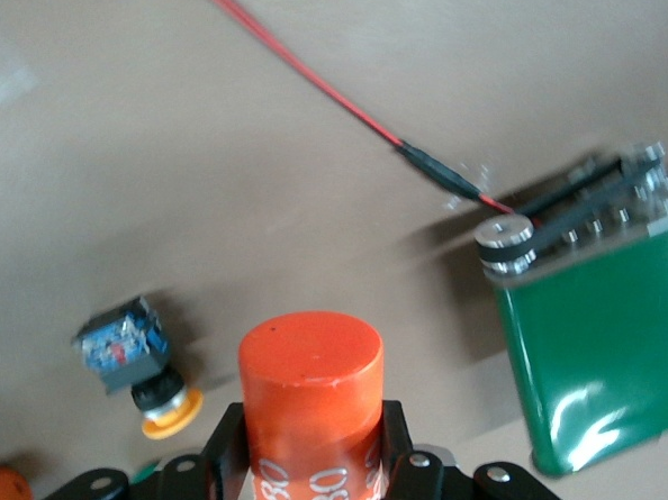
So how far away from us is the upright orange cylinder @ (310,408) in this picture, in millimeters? 120
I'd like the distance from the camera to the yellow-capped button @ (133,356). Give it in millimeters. 242
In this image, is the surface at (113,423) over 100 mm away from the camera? yes
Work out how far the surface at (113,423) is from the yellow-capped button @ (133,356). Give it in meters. 0.08
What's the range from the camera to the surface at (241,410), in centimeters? 15
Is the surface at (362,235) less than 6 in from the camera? no
